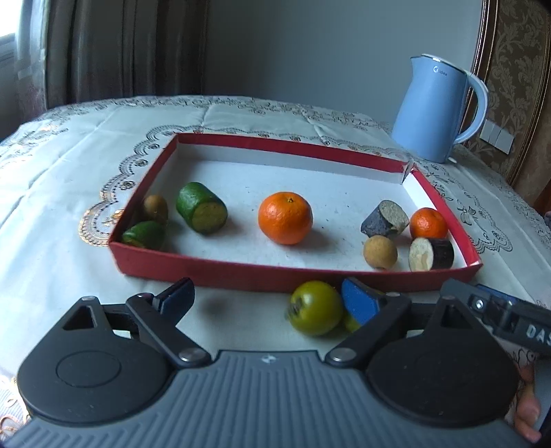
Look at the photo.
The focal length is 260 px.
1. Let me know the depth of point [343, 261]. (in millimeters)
About 208 millimeters
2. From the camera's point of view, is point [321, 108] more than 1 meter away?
No
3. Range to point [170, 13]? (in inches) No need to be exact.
About 31 inches
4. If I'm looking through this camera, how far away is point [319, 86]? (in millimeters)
About 1060 millimeters
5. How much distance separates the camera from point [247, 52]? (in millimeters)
About 1033 millimeters
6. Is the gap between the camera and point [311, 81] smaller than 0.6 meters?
No
